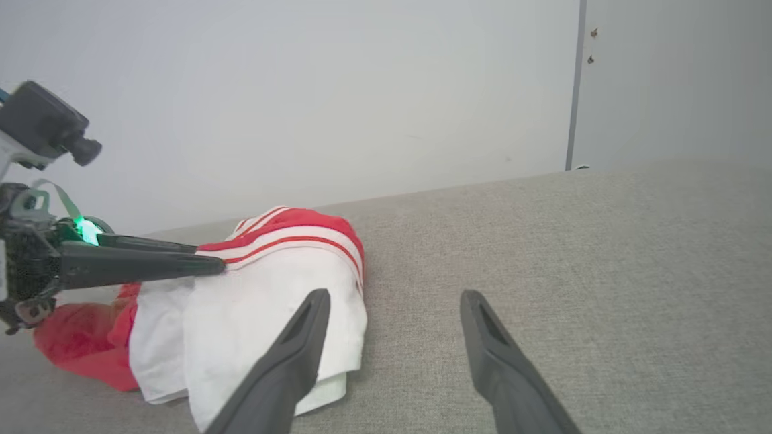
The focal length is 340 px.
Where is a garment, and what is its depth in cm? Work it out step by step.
Location: (211, 320)
Endpoints: (129, 336), (362, 298)
Apparent size = sqrt((362 - 129)^2 + (336 - 298)^2) = 236 px
Real size: about 13.8 cm
Depth = focal length * real size / apparent size = 340 * 13.8 / 236 = 19.9 cm
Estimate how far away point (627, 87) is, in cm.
52.6
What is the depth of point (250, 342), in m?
0.18
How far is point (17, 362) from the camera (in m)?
0.28
